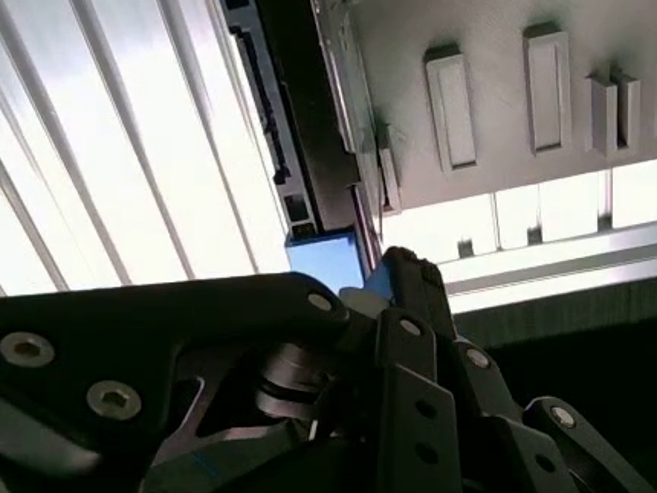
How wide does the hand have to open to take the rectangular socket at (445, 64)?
0.018 metres
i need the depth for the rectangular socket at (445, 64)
0.280 metres
